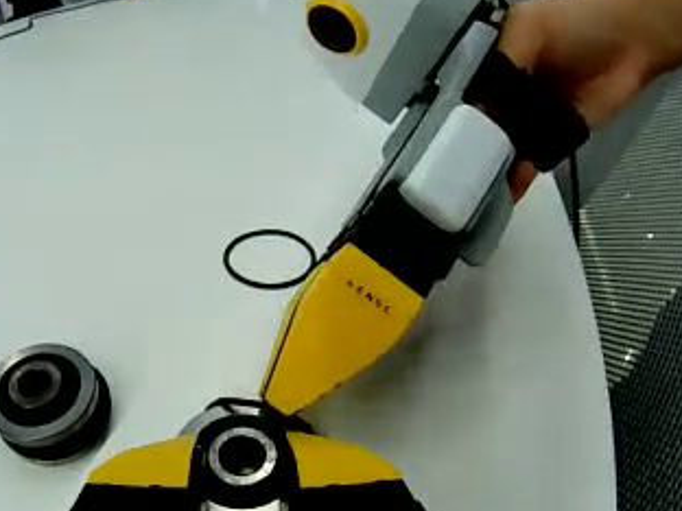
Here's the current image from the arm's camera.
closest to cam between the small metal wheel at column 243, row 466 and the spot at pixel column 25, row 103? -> the small metal wheel at column 243, row 466
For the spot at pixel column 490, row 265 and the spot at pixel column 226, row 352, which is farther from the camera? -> the spot at pixel column 490, row 265
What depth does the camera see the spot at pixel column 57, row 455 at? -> roughly 118 millimeters
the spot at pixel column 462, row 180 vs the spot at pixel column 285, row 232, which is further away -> the spot at pixel column 285, row 232
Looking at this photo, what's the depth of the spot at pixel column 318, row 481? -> roughly 88 millimeters
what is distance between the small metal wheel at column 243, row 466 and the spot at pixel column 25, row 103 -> roughly 437 millimeters
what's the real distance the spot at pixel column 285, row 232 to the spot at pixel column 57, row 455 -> roughly 153 millimeters
